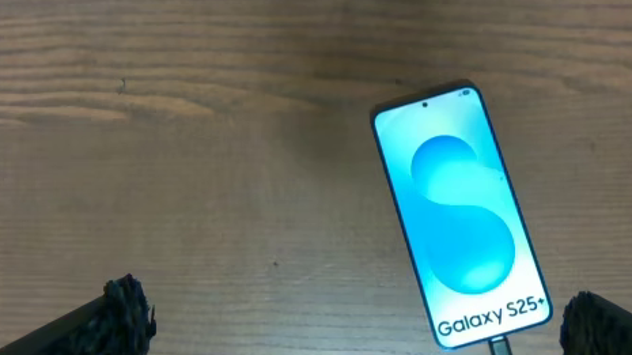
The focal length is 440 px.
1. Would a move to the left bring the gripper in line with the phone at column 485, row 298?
no
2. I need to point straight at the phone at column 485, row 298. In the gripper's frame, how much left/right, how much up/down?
81 mm right, 123 mm down
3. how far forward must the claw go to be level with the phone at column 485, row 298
137 mm
